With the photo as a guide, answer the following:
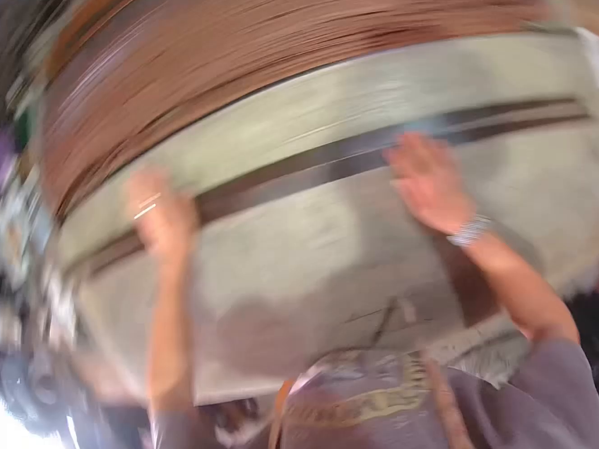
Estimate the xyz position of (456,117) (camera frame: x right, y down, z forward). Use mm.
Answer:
(266, -191, 403)

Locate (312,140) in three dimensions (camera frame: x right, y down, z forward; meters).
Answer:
(0.018, -0.140, 0.447)

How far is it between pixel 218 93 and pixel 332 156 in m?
0.23

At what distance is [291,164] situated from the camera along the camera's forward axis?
0.46 meters

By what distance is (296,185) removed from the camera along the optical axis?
0.47 meters

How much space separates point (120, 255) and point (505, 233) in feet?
2.44

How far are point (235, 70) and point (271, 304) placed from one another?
1.370ft

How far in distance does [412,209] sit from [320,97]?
0.24 metres

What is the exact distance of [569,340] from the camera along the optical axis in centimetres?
19.3

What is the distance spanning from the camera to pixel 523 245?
39.7 centimetres

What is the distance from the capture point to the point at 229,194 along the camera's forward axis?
0.47 meters

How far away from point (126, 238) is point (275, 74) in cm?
41.2

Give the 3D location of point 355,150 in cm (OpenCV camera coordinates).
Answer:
(9.0, -12.3, 44.3)

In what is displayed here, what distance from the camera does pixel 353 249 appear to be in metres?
0.46

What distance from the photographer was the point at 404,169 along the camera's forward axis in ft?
1.32

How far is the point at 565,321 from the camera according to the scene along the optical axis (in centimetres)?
21.7

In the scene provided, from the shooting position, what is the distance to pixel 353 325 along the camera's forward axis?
49.3 centimetres

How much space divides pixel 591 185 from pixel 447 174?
1.308ft

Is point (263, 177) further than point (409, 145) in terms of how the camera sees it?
Yes
